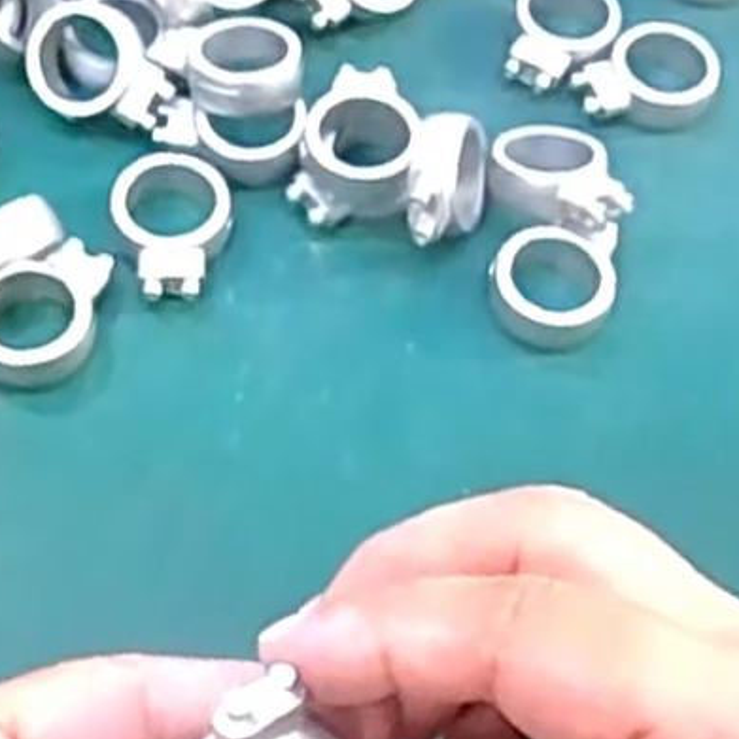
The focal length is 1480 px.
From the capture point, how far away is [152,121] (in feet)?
1.084

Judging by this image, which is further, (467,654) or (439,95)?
(439,95)

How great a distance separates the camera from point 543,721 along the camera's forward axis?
0.644 ft

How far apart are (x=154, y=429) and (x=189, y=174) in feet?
0.192

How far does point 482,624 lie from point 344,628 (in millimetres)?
21

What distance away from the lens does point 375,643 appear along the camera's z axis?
207mm

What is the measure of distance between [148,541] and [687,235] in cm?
13.9

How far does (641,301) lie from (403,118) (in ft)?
0.215

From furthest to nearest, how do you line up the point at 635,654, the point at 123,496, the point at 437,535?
the point at 123,496 → the point at 437,535 → the point at 635,654

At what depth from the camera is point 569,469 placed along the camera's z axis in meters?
0.301

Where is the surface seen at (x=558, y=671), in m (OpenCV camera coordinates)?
(0.025, 0.040, 0.195)

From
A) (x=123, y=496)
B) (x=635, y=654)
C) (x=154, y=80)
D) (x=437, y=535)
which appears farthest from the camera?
(x=154, y=80)

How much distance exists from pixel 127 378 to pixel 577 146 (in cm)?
11.1

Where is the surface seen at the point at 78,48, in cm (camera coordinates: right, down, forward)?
(-6.7, -7.4, 33.9)

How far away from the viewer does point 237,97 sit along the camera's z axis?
32.6cm

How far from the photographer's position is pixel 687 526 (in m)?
0.298

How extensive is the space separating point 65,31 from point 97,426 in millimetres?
98

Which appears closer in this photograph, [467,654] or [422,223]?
[467,654]

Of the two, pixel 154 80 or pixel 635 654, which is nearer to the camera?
pixel 635 654

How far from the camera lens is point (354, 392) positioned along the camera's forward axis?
0.306m

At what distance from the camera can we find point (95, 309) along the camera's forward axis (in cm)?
31.1

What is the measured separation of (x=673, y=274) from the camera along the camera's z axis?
328mm

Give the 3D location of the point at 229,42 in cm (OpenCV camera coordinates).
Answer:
(-3.2, -7.4, 33.2)
